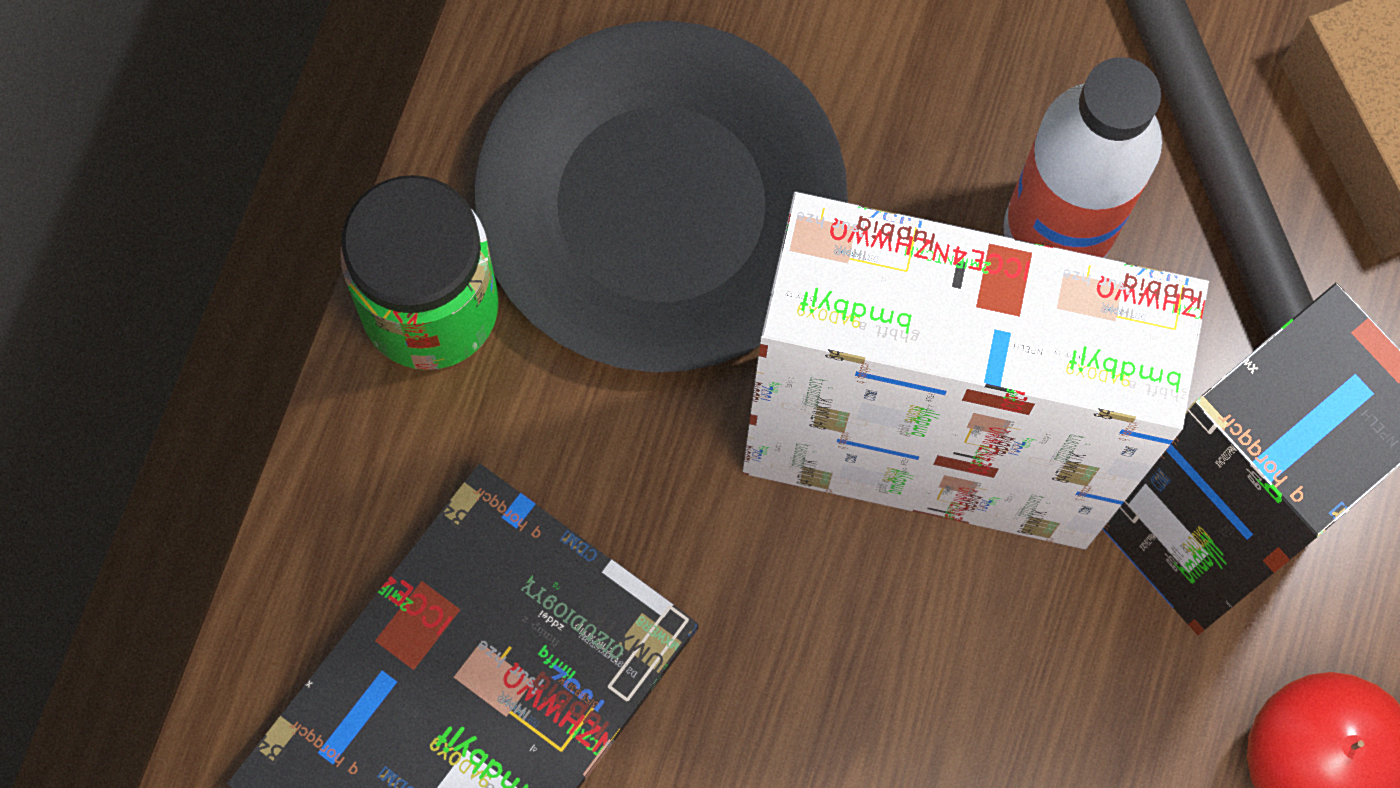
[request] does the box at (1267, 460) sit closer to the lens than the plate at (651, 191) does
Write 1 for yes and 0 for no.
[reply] 1
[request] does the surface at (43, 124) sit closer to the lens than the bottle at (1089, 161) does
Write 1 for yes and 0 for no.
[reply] 0
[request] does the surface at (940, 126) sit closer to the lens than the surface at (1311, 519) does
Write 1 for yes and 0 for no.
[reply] 0
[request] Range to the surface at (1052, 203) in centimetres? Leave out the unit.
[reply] 103.2
